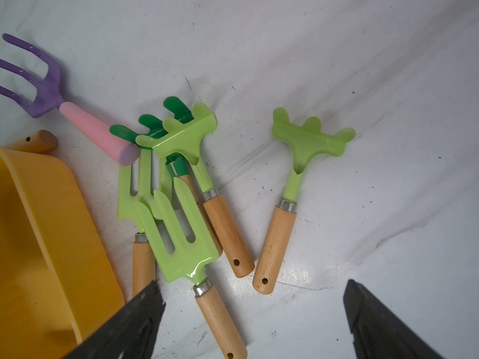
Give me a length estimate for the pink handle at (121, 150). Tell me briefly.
close to 102 mm
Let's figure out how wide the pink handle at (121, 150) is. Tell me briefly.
I'd estimate 23 mm.
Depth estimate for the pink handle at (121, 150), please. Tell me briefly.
210 mm or so.
